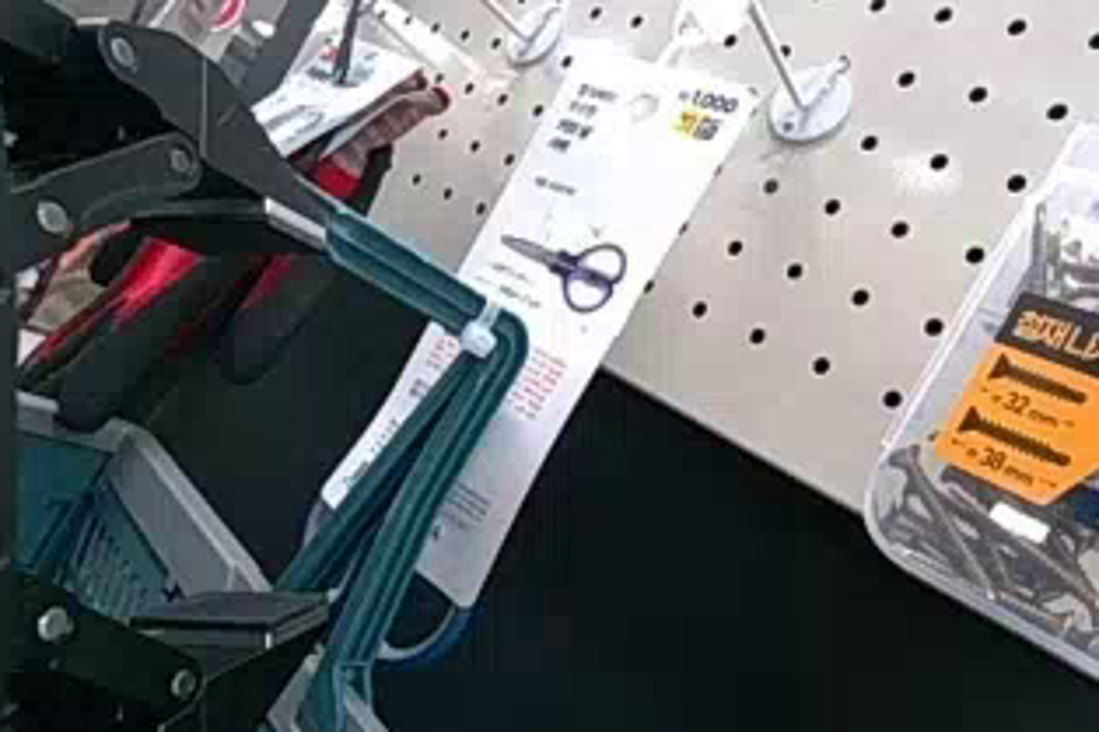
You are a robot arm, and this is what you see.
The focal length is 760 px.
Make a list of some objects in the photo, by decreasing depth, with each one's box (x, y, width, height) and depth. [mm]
- metal pegboard hook: [749, 0, 105, 144], 307 mm
- red black glove: [18, 77, 430, 354], 276 mm

